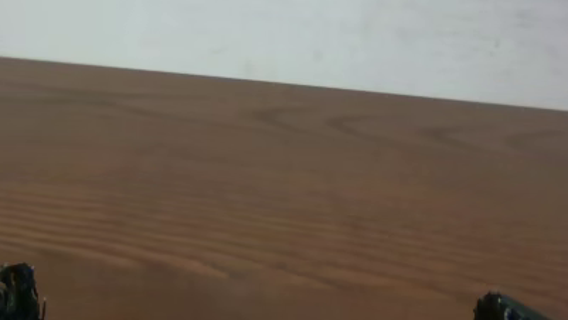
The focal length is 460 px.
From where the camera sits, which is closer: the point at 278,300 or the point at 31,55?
the point at 278,300

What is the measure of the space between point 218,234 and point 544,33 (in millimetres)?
479

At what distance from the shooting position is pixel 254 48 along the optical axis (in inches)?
23.30

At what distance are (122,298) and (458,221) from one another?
279 mm

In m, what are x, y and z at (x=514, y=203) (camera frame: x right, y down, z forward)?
(0.212, 0.040, 0.436)

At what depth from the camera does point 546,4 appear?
560 millimetres

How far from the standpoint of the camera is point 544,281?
1.158 feet

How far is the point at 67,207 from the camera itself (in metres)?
0.361

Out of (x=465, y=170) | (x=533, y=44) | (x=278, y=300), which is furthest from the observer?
(x=533, y=44)

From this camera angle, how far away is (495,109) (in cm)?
61.4

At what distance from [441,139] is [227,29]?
29.1 centimetres

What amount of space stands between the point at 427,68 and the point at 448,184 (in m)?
0.208

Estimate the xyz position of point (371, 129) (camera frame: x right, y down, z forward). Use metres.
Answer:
(0.099, -0.035, 0.529)

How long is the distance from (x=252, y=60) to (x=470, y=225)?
0.338 metres

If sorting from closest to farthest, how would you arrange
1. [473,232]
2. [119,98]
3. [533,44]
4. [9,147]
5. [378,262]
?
[378,262], [473,232], [9,147], [119,98], [533,44]

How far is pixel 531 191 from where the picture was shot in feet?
1.494

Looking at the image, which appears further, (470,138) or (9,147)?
(470,138)

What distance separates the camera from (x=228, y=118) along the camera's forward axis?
20.38 inches

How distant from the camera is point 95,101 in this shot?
522 millimetres

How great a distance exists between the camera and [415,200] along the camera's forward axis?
42.3cm

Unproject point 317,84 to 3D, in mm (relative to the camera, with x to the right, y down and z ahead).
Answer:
(44, -101, 615)

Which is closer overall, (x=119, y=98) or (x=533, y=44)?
(x=119, y=98)

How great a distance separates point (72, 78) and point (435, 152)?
0.446 m
